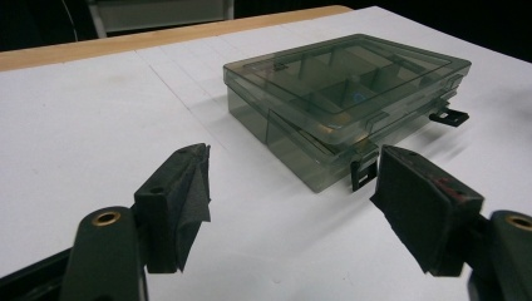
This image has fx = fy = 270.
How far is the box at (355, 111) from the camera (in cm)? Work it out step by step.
Actual size ≈ 20.1 cm
Endpoints: (254, 135), (455, 89)
Size in pixels = √((455 - 254)² + (135 - 89)²) = 206 px
Distance = focal length × actual size / size in pixels = 270 × 20.1 / 206 = 26.3 cm
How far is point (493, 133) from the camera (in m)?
0.290
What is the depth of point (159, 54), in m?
0.348
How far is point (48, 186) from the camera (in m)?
0.187
